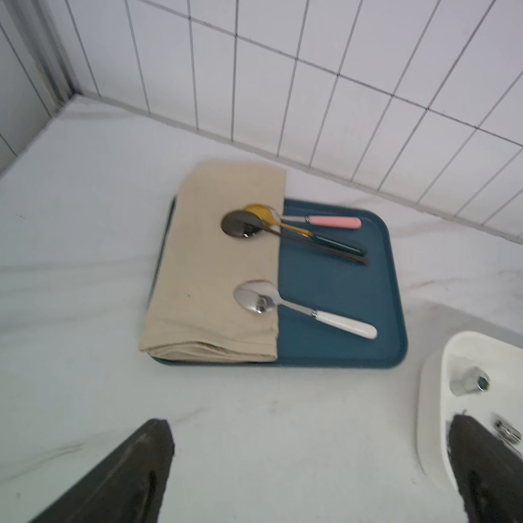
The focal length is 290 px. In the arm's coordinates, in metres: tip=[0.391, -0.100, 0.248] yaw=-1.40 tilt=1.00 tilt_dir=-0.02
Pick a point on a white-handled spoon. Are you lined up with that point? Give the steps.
White-handled spoon: pixel (340, 324)
Going straight down, the gripper lands at: (232, 432)
Gap right in the picture ≈ 0.116 m
Gap up in the picture ≈ 0.108 m
Picture right, in the arm's axes = (cos(yaw), sin(yaw)) = (cos(-1.40), sin(-1.40)) = (0.170, -0.985)
Picture up, in the arm's axes = (-sin(yaw), cos(yaw)) = (0.985, 0.170)
Move = gap right × picture right + gap up × picture up = 0.116 × (0.170, -0.985) + 0.108 × (0.985, 0.170) = (0.126, -0.096) m
Target = tip + move = (0.391, -0.100) + (0.126, -0.096) = (0.517, -0.196) m
Length of the move = √(0.126² + (-0.096)²) = 0.158 m
Lined up (within 0.02 m)? 0.158 ≥ 0.02, so no
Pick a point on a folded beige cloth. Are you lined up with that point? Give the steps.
Folded beige cloth: pixel (212, 271)
Going straight down, the gripper lands at: (232, 432)
Gap right in the picture ≈ -0.039 m
Gap up in the picture ≈ 0.156 m
Picture right, in the arm's axes = (cos(yaw), sin(yaw)) = (cos(-1.40), sin(-1.40)) = (0.170, -0.985)
Picture up, in the arm's axes = (-sin(yaw), cos(yaw)) = (0.985, 0.170)
Move = gap right × picture right + gap up × picture up = -0.039 × (0.170, -0.985) + 0.156 × (0.985, 0.170) = (0.147, 0.065) m
Target = tip + move = (0.391, -0.100) + (0.147, 0.065) = (0.538, -0.035) m
Length of the move = √(0.147² + 0.065²) = 0.161 m
Lined up (within 0.02 m)? 0.161 ≥ 0.02, so no
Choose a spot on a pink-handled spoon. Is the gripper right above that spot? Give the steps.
Pink-handled spoon: pixel (334, 222)
Going straight down, the gripper lands at: (232, 432)
Gap right in the picture ≈ 0.121 m
Gap up in the picture ≈ 0.253 m
Picture right, in the arm's axes = (cos(yaw), sin(yaw)) = (cos(-1.40), sin(-1.40)) = (0.170, -0.985)
Picture up, in the arm's axes = (-sin(yaw), cos(yaw)) = (0.985, 0.170)
Move = gap right × picture right + gap up × picture up = 0.121 × (0.170, -0.985) + 0.253 × (0.985, 0.170) = (0.270, -0.076) m
Target = tip + move = (0.391, -0.100) + (0.270, -0.076) = (0.661, -0.176) m
Length of the move = √(0.270² + (-0.076)²) = 0.280 m
Lined up (within 0.02 m)? 0.280 ≥ 0.02, so no
